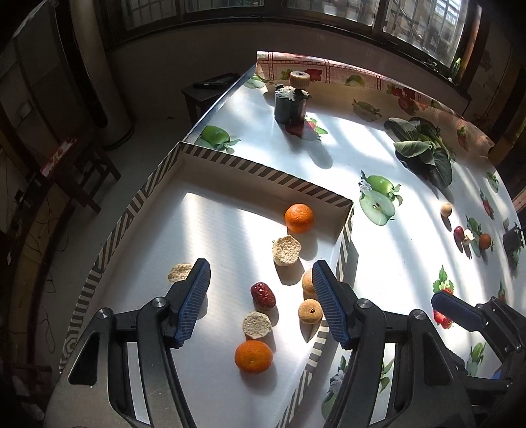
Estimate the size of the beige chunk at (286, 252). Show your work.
Actual size ~ 2.9 cm
Edge pixels: (285, 236), (288, 265)
Size in the image = sqrt((288 - 285)**2 + (265 - 236)**2) = 29 px
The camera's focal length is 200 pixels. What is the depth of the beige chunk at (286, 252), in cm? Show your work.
Distance = focal length * actual size / size in the image = 200 * 2.9 / 29 = 20.0 cm
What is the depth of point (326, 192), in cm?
21.4
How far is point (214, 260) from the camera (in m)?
0.201
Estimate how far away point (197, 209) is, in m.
0.226
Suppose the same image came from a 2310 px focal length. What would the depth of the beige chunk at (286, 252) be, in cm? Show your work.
Distance = focal length * actual size / size in the image = 2310 * 2.9 / 29 = 231.0 cm
